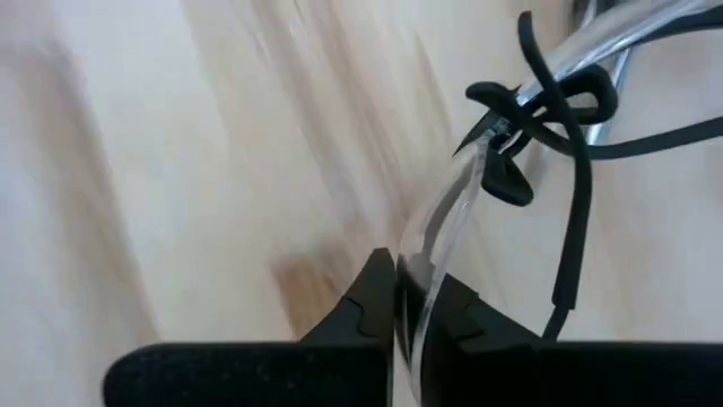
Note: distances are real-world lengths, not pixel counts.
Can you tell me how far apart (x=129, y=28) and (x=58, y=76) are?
0.107 feet

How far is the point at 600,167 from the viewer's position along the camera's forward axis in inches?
6.12

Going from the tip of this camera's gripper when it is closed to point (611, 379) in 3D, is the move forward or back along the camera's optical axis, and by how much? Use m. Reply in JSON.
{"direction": "back", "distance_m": 0.074}

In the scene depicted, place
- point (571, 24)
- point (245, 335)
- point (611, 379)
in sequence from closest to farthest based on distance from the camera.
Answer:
point (611, 379) → point (245, 335) → point (571, 24)

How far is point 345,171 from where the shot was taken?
146 mm

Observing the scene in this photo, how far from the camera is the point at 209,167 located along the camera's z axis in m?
0.14

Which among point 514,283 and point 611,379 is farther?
point 514,283

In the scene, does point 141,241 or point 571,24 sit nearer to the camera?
point 141,241

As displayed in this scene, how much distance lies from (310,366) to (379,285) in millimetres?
46

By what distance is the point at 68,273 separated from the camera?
13.4 centimetres

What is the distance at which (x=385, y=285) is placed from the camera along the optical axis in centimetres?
7.9

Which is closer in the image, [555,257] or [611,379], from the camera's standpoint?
[611,379]

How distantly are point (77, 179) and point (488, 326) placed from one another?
0.505 ft

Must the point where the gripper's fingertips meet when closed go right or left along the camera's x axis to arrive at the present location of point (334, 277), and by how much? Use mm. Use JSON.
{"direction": "left", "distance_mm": 23}

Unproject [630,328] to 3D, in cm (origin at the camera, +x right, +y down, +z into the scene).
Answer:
(11.0, 5.1, 15.0)

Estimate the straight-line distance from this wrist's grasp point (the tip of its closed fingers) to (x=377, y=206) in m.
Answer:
0.04

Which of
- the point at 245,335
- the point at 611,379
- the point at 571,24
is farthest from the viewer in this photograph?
the point at 571,24

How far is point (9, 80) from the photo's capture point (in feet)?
0.46

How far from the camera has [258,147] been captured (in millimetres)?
144

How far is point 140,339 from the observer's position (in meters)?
0.13

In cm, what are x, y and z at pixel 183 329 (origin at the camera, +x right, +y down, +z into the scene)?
(-6.8, 4.6, 13.5)

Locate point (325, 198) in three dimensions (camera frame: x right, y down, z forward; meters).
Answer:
(-0.016, -0.003, 0.145)

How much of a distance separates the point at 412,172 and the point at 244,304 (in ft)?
0.27

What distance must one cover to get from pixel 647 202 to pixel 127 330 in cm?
21.6

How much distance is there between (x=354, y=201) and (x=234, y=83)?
0.07m

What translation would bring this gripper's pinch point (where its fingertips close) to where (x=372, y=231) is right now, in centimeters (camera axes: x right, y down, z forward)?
(-0.8, -0.8, 3.6)

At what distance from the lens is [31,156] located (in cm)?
13.7
